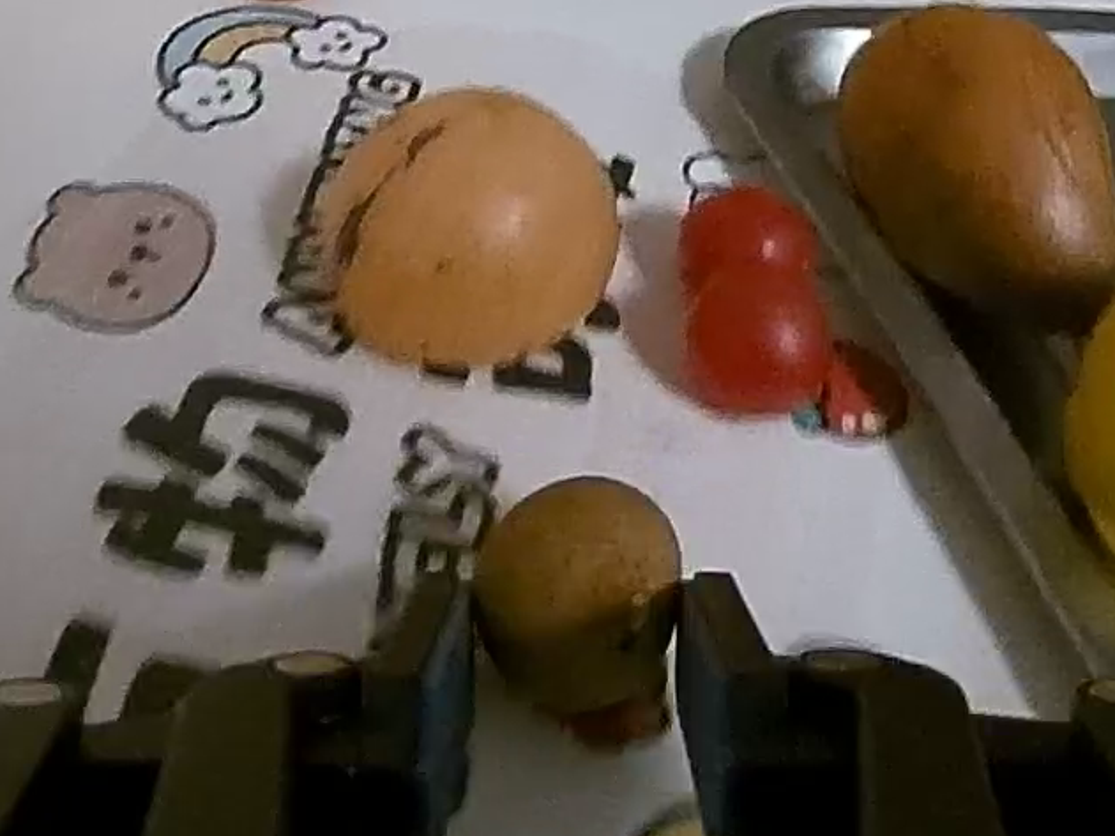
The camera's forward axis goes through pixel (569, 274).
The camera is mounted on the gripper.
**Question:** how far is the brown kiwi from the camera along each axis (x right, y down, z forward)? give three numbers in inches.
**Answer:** (0.0, 1.2, 5.9)

